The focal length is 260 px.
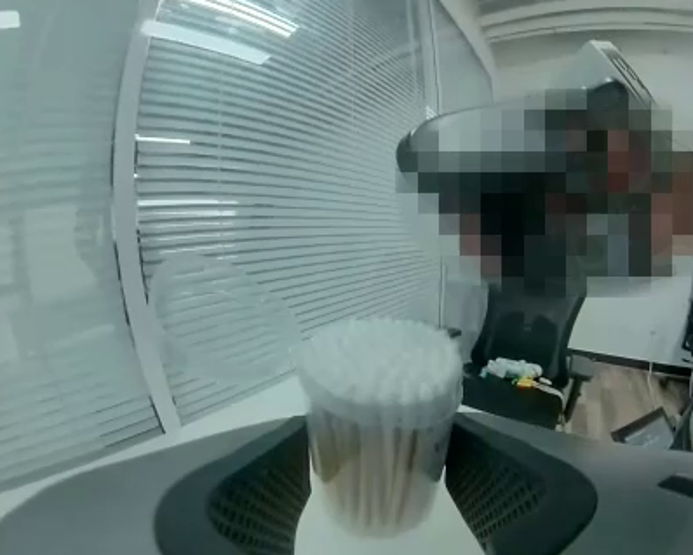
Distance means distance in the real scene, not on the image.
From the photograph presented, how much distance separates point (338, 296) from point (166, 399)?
17.76 inches

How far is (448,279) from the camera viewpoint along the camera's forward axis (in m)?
1.174

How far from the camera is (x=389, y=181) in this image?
0.808m

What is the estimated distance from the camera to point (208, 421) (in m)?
0.416

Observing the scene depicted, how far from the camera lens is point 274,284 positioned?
55.6 centimetres

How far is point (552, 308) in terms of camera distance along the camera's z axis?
3.216ft

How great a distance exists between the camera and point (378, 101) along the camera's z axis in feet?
2.413

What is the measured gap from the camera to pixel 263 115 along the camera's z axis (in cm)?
49.6

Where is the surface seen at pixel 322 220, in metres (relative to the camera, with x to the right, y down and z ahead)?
(-0.058, -0.140, 0.635)

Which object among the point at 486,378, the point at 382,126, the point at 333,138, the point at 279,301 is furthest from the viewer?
the point at 486,378

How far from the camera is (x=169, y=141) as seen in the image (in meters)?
0.382

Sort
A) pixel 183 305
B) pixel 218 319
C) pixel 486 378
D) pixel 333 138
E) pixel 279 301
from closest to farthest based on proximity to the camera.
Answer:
1. pixel 183 305
2. pixel 218 319
3. pixel 279 301
4. pixel 333 138
5. pixel 486 378

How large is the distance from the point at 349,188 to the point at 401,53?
0.630 m

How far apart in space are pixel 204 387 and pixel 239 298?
0.185 meters

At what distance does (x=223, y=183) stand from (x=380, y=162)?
483 mm

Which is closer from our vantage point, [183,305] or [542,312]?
[183,305]

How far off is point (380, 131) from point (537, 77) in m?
1.969

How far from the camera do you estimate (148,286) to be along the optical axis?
0.385 metres

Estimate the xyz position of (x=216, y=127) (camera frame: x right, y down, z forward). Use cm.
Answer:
(-24.3, -27.7, 43.4)

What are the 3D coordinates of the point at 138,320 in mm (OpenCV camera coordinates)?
(-326, 64, 355)

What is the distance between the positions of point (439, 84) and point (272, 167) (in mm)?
956

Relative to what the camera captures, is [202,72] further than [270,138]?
No

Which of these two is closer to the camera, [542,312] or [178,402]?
[178,402]
